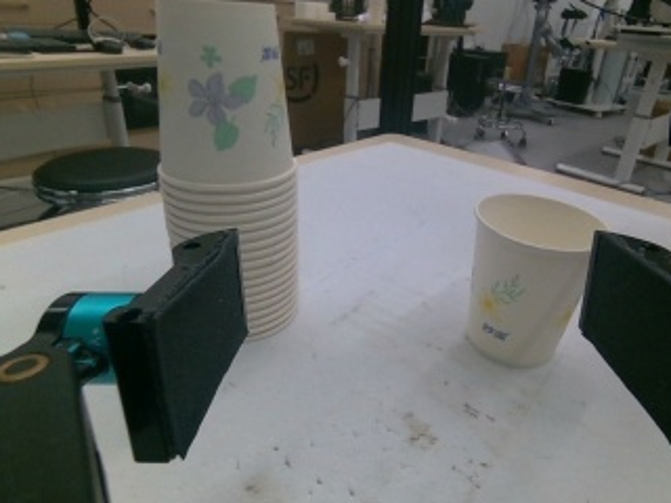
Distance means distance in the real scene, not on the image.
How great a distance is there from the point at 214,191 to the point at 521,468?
0.189 metres

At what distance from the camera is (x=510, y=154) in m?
2.011

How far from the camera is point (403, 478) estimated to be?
0.623 ft

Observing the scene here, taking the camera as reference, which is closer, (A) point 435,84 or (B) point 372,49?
(B) point 372,49

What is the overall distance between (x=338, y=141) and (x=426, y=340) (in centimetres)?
267.3

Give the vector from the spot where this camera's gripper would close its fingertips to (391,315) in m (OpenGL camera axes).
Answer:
(0.017, -0.034, -0.178)

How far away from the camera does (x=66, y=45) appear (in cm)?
137.1

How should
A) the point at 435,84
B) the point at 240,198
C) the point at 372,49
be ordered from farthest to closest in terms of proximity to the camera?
1. the point at 435,84
2. the point at 372,49
3. the point at 240,198

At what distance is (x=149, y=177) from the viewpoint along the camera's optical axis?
3.645 feet

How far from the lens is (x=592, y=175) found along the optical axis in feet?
8.293

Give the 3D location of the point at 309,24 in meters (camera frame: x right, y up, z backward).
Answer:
(-0.120, 1.075, -2.160)

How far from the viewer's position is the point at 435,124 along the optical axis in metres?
2.839

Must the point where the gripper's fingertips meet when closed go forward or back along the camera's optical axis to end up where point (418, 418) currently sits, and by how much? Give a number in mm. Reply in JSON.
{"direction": "forward", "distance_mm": 106}

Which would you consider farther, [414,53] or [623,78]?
[623,78]

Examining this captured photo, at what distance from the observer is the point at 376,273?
337mm

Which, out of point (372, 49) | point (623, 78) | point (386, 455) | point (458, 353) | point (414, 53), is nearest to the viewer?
point (386, 455)

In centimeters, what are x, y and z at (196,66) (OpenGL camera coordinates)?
(-6.0, 8.1, -20.2)

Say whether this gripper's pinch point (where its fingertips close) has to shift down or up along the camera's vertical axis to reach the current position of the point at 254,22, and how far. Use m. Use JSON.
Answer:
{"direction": "up", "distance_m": 0.108}

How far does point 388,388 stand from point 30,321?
0.214m

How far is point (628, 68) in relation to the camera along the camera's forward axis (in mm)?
4488

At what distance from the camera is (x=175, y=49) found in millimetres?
203

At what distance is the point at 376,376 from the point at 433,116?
2600mm

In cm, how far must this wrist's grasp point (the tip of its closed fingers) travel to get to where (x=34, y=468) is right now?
8.2

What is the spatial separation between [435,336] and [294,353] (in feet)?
0.277

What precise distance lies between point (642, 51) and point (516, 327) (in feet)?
4.952

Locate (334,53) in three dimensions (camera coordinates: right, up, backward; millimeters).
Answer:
(-1, 1108, -2550)

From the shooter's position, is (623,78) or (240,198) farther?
(623,78)
